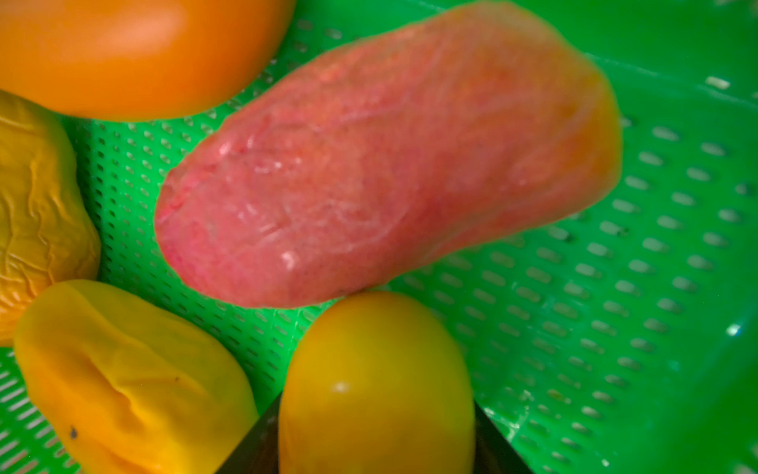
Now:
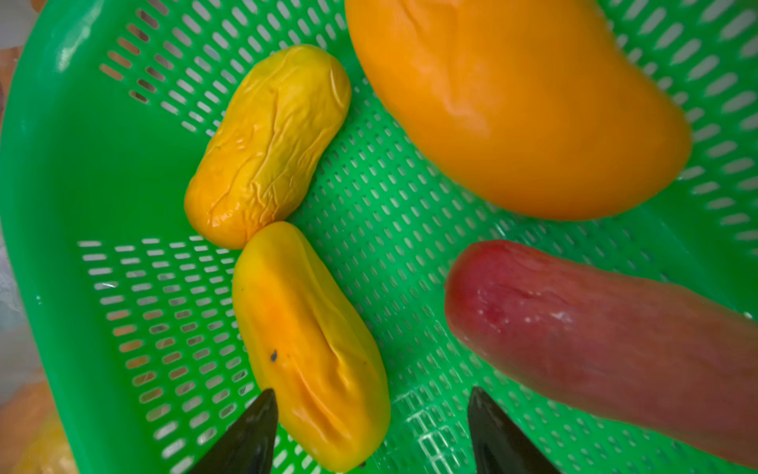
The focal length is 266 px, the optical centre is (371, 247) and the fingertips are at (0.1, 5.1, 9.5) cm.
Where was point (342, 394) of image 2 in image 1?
[141, 432]
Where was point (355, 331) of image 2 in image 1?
[155, 351]
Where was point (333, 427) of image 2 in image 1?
[150, 471]
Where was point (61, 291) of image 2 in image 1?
out of view
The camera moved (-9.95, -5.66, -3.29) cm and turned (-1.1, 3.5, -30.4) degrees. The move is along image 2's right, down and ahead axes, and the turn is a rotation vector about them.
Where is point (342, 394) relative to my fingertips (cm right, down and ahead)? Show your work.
Match in image 1: (141, 432)
Lens distortion: small
With the camera's turn undone = (141, 432) rotated by (1.1, -3.5, 30.4) degrees = (47, 283)
Disparity in x = 47 - 342 = -295 px
Pixels from centre = 47 - 371 = -324 px
Depth = (focal length × move right - pixels from centre × move ahead) / disparity = (266 × (-9.95) - (-324) × (-3.29)) / (-295) = (-2646.7 - 1065.96) / (-295) = -3712.66 / (-295) = 12.6 cm
Right of the camera ≈ -1.4 cm
Down from the camera ≈ 6.5 cm
Offset = (right, down, depth) - fingertips = (-1.4, 6.5, 12.6) - (0.1, 5.1, 9.5) = (-1.5, 1.4, 3.1) cm
Would closing now pinch that exact spot? no
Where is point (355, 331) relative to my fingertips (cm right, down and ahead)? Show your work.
Match in image 1: (155, 351)
Lens distortion: small
With the camera's turn undone = (155, 351) rotated by (1.1, -3.5, 30.4) degrees = (104, 217)
Disparity in x = 104 - 355 = -251 px
Pixels from centre = 104 - 371 = -267 px
Depth = (focal length × move right - pixels from centre × move ahead) / disparity = (266 × (-9.95) - (-267) × (-3.29)) / (-251) = (-2646.7 - 878.43) / (-251) = -3525.13 / (-251) = 14.0 cm
Right of the camera ≈ -0.9 cm
Down from the camera ≈ 4.1 cm
Offset = (right, down, depth) - fingertips = (-0.9, 4.1, 14.0) - (0.1, 5.1, 9.5) = (-1.0, -1.0, 4.5) cm
Would closing now pinch that exact spot? no
